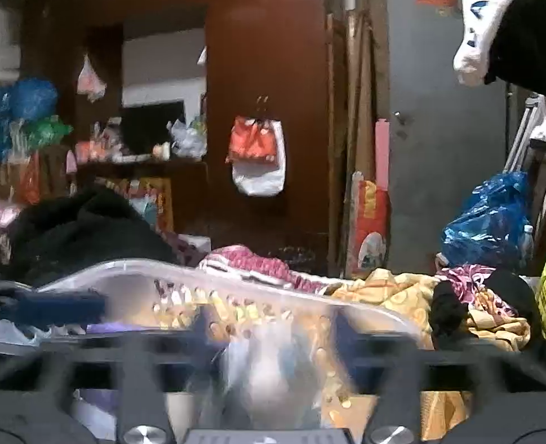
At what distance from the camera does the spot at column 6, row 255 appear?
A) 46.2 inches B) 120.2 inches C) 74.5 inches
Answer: A
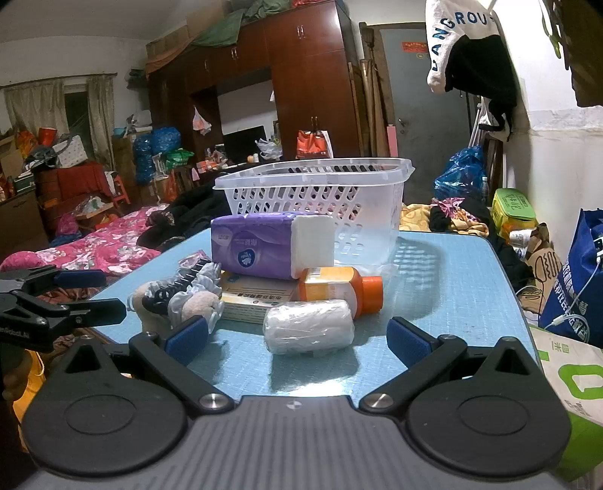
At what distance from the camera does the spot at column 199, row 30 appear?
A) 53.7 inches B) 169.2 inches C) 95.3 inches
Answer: C
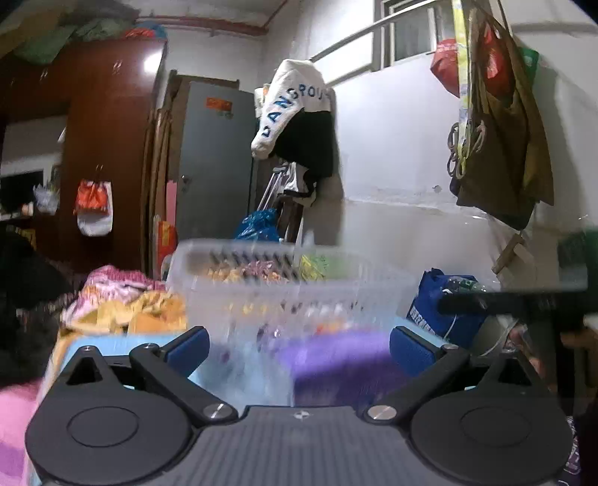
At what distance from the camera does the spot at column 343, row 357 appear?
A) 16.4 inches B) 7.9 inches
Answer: B
